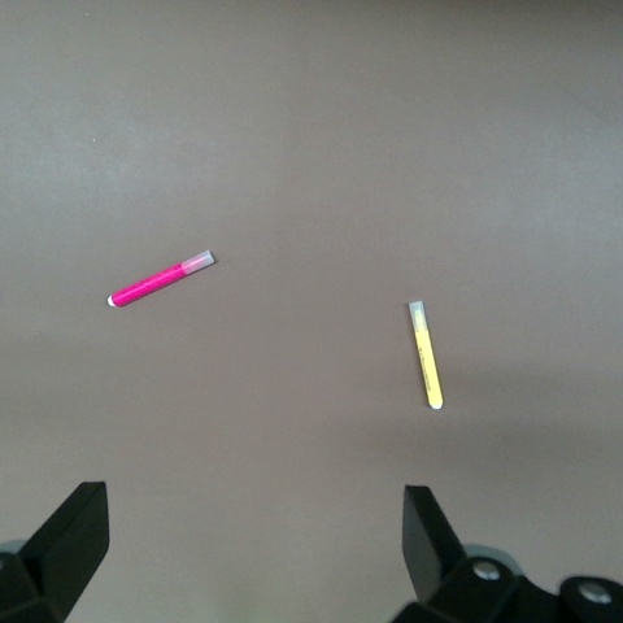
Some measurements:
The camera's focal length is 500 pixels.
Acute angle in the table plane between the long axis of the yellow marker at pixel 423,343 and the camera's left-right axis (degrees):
77
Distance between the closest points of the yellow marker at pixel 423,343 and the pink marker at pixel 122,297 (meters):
0.232
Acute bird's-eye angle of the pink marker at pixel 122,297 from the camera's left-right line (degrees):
24
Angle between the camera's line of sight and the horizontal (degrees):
82
